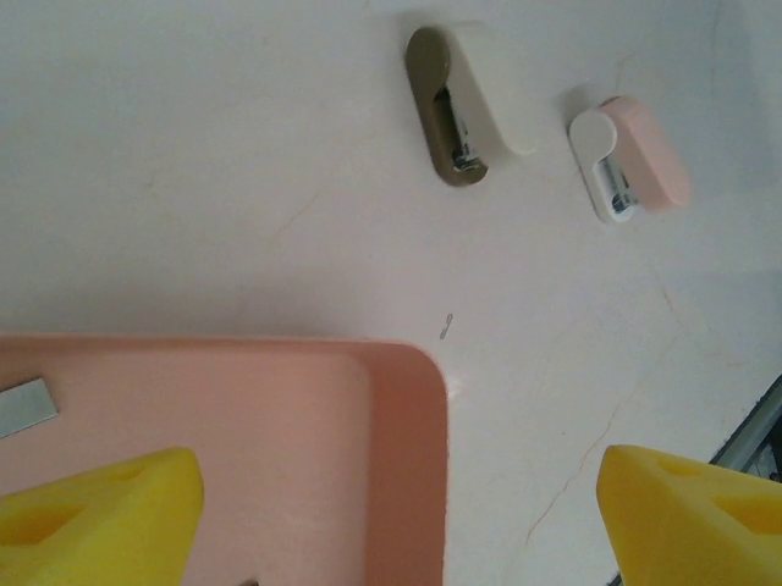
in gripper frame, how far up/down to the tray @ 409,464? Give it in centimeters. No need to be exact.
Go 6 centimeters down.
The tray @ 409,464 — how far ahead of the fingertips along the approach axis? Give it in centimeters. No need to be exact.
Close to 6 centimeters.
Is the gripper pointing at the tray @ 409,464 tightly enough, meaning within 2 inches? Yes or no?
No.
